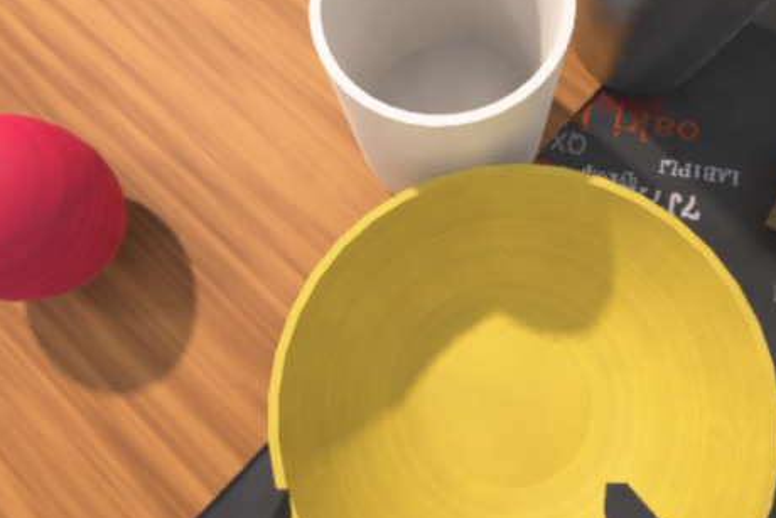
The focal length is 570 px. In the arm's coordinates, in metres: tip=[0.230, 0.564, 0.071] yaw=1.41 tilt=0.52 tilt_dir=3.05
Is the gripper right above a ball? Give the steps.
Ball: at (12, 208)
Spot straight below the gripper: (458, 447)
Gap right in the image ≈ -0.136 m
Gap up in the image ≈ 0.079 m
Image right, in the arm's axes = (cos(yaw), sin(yaw)) = (cos(1.41), sin(1.41)) = (0.160, 0.987)
Image up, in the arm's axes = (-sin(yaw), cos(yaw)) = (-0.987, 0.160)
Move = gap right × image right + gap up × image up = -0.136 × (0.160, 0.987) + 0.079 × (-0.987, 0.160) = (-0.100, -0.122) m
Goal = tip + move = (0.230, 0.564) + (-0.100, -0.122) = (0.130, 0.442) m
Length of the move = √((-0.100)² + (-0.122)²) = 0.158 m
Lined up (within 0.02 m)? 0.158 ≥ 0.02, so no
